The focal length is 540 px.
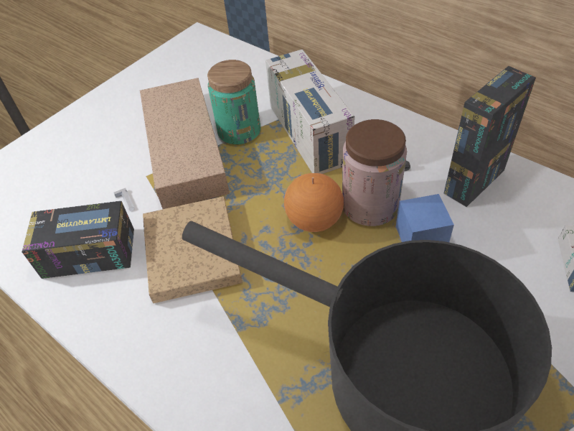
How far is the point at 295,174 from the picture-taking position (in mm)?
800

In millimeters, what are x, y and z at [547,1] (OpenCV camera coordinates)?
(405, -333, 845)

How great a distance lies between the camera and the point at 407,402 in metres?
0.57

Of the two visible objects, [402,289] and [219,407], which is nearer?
[219,407]

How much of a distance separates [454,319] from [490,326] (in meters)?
0.04

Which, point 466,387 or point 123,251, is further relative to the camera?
point 123,251

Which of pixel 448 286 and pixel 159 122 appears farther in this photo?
pixel 159 122

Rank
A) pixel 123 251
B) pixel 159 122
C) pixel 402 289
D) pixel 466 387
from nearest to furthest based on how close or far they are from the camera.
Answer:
pixel 466 387, pixel 402 289, pixel 123 251, pixel 159 122

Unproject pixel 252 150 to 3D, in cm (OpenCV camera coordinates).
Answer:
(-5.2, -10.0, 83.8)

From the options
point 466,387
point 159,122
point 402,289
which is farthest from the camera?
point 159,122

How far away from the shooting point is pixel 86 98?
952 mm

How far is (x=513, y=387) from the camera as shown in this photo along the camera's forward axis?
570mm

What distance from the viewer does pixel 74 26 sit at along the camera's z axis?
2333 millimetres

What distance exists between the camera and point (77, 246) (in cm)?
66.6

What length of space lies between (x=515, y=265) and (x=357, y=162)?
23.7 centimetres

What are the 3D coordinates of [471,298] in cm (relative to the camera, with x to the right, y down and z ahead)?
(20.4, 9.2, 60.3)

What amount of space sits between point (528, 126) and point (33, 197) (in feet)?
2.82

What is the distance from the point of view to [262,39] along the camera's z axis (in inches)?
81.05

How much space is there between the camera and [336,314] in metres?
0.55

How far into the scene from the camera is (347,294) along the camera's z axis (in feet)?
1.87

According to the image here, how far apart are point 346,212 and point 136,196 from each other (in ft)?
1.00

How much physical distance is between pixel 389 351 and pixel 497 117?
29.7 centimetres

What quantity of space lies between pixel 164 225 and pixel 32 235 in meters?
0.16
